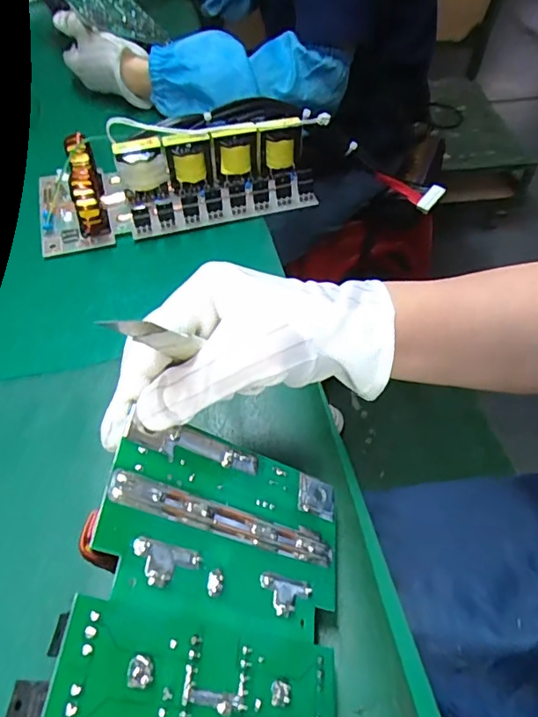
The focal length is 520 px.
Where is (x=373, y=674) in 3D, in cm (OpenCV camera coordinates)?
(5.3, 16.2, 26.4)

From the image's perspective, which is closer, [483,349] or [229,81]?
[483,349]

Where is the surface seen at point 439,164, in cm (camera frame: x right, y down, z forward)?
(43.4, -49.4, 131.3)

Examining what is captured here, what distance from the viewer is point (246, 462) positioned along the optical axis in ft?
0.855

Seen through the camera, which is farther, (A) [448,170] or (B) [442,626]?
(A) [448,170]

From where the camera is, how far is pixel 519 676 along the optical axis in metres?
0.350

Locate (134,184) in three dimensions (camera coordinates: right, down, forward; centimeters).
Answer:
(-12.9, -16.6, 49.2)

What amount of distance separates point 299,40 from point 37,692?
0.628m

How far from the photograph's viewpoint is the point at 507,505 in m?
0.420

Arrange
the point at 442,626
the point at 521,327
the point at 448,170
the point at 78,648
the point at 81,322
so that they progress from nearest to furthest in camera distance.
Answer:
the point at 78,648
the point at 521,327
the point at 442,626
the point at 81,322
the point at 448,170

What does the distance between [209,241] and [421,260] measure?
0.698 meters

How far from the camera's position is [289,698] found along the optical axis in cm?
22.0

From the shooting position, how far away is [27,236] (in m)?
0.482

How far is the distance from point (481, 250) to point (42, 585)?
1.565 m

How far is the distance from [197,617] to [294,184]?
0.397 m

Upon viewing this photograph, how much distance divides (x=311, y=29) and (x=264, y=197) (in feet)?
1.020

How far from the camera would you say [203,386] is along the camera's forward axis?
235 mm

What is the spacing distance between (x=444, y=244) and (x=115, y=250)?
50.32 inches

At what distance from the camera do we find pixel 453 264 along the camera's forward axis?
1.552 meters

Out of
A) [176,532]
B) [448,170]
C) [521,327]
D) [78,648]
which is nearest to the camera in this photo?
[78,648]

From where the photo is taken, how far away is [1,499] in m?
0.323

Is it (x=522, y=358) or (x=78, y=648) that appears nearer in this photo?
(x=78, y=648)

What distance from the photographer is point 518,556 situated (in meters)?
0.382
